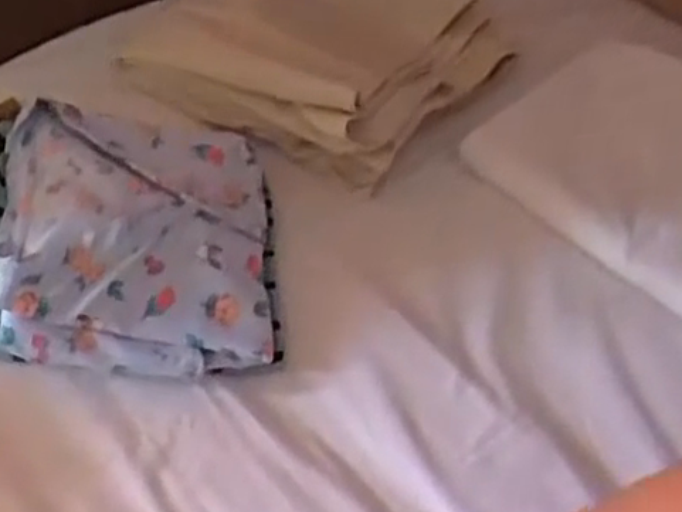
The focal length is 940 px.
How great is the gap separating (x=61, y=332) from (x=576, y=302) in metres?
0.396

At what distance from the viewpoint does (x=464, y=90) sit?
87.7cm

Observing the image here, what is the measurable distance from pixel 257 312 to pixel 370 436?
4.49 inches

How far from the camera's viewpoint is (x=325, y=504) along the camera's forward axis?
0.615m

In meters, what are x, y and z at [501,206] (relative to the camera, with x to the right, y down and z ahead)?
(0.126, -0.042, 0.831)

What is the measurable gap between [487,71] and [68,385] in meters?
0.501

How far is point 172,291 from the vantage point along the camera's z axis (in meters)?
0.647

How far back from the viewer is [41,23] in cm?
82.2

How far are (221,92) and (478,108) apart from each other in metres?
0.235

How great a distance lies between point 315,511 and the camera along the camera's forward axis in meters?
0.609

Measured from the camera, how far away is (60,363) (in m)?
0.608

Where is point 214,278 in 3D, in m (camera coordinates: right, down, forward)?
(-0.092, 0.016, 0.667)

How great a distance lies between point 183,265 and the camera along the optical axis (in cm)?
65.8

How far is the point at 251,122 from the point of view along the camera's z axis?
0.776 metres

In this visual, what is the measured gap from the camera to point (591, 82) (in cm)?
92.0

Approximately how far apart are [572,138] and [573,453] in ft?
1.020

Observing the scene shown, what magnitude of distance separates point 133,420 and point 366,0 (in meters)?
0.441

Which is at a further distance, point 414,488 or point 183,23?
point 183,23

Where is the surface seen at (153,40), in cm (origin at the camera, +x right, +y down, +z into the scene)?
(-16.1, -18.4, 78.5)
